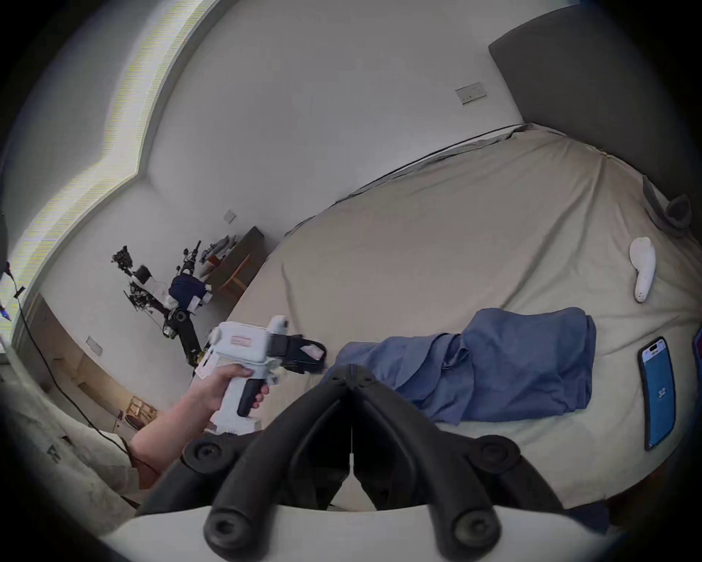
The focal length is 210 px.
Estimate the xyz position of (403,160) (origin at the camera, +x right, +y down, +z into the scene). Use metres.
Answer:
(0.330, -0.762, 1.138)

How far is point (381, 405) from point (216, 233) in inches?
98.50

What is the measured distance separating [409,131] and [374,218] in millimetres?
703

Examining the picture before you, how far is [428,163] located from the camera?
934 mm

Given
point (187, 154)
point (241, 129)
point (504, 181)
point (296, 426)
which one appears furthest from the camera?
point (187, 154)

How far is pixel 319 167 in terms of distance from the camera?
129.1 centimetres

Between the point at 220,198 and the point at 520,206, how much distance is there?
2157mm

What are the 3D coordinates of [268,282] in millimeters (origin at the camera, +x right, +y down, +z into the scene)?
(-451, 5, 1089)

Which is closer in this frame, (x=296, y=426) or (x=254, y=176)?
(x=296, y=426)

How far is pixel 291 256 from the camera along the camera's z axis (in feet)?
3.812

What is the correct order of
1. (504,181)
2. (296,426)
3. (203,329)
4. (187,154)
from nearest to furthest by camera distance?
(296,426), (504,181), (187,154), (203,329)

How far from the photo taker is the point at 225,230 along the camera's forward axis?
1916mm

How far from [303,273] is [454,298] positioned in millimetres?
650

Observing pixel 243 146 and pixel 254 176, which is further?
pixel 254 176

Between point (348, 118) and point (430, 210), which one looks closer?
point (430, 210)

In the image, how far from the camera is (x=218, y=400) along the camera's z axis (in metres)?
0.281

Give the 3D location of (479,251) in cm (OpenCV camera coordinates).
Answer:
(27.4, -6.5, 38.4)

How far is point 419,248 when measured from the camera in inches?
20.35

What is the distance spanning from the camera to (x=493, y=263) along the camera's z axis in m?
0.344

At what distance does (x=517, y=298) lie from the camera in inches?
10.65

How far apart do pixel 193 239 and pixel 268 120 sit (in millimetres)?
1859

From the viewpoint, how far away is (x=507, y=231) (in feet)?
1.193

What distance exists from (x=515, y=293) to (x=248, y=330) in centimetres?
45.6
